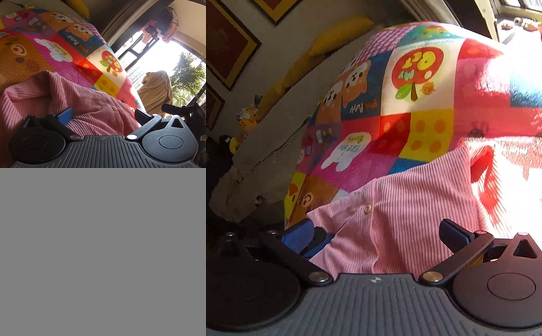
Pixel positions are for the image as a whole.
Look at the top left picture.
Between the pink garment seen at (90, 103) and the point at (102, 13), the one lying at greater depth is the point at (102, 13).
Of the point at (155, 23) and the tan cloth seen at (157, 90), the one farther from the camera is the point at (155, 23).
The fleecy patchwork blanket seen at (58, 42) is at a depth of 352 mm.
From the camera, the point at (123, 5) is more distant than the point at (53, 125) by 770 mm.
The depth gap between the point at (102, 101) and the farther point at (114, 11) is 717 mm.
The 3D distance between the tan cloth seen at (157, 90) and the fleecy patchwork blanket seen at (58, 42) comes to 983 mm.
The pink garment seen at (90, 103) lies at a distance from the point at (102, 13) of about 1361 mm.
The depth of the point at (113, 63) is 461 mm.
